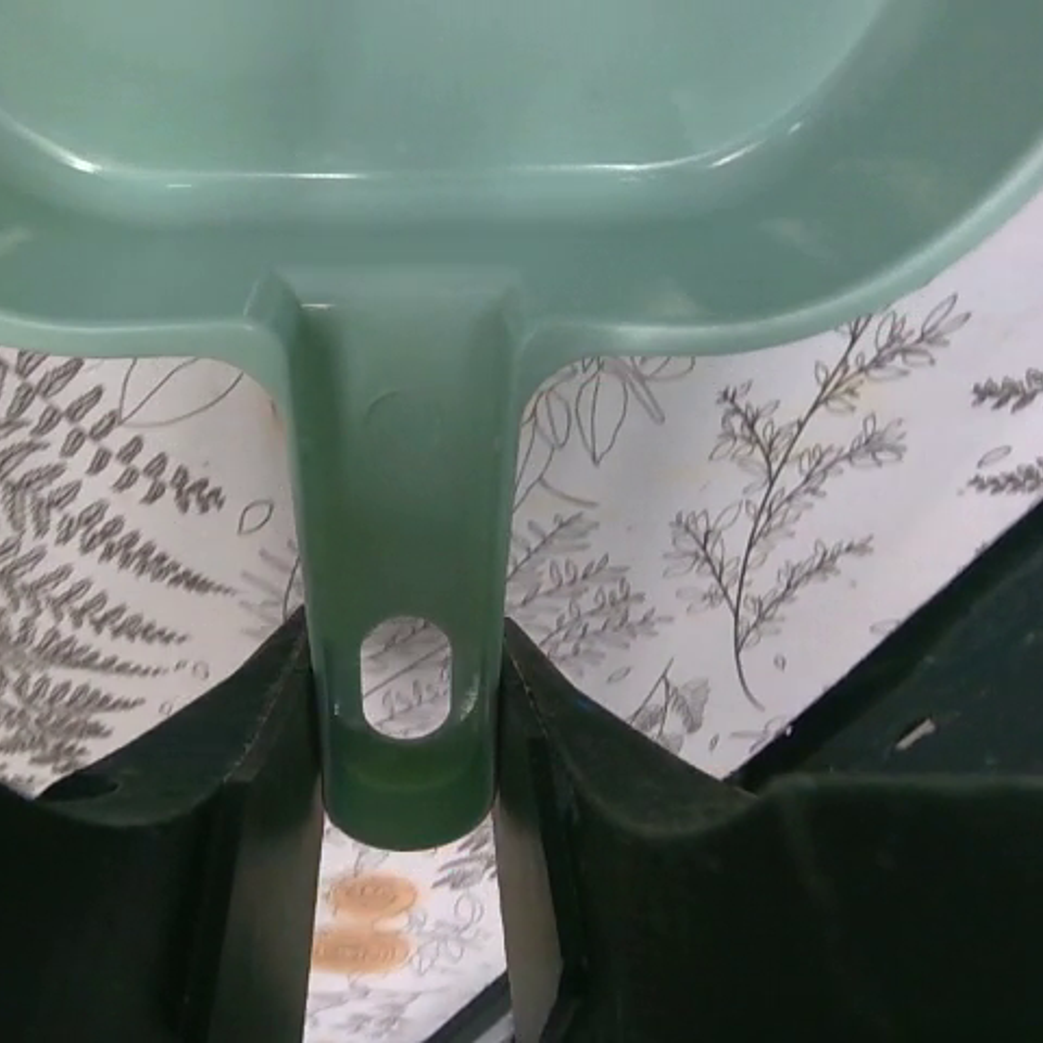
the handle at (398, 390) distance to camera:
9 centimetres
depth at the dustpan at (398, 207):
11 centimetres
